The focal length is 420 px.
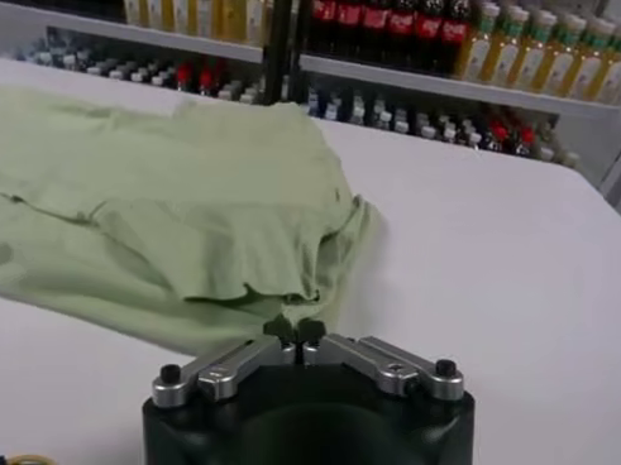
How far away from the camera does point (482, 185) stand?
0.47 meters

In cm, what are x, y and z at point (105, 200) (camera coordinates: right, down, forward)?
(-16.1, -2.5, 31.9)

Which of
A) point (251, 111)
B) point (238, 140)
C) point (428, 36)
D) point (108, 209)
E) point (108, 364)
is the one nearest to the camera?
point (108, 364)

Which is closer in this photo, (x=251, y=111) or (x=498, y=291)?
(x=498, y=291)

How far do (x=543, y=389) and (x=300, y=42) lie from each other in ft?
3.61

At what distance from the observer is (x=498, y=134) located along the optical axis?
124.8cm

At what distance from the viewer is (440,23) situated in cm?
112.9

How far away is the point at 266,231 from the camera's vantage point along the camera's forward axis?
0.29 m

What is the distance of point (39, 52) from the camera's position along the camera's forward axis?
132.7 cm

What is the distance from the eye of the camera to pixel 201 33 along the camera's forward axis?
1187 millimetres

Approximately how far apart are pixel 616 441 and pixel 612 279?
0.567 ft

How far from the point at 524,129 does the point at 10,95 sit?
1310 millimetres

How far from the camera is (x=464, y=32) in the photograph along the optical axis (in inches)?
44.73

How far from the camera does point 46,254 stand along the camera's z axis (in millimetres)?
262

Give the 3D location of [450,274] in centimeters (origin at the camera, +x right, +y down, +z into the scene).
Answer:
(10.8, 3.3, 33.1)

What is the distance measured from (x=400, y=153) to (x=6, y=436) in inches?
17.85

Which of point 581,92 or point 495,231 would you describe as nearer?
point 495,231

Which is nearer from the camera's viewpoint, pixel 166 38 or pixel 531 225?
pixel 531 225

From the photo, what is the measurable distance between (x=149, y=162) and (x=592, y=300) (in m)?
0.39

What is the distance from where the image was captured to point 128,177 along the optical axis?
363 mm

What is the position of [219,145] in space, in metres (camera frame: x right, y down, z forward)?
(-0.096, -0.091, 0.436)

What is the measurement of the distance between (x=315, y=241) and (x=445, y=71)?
1082 mm

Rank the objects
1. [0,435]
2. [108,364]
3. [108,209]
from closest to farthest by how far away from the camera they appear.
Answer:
[0,435] → [108,364] → [108,209]
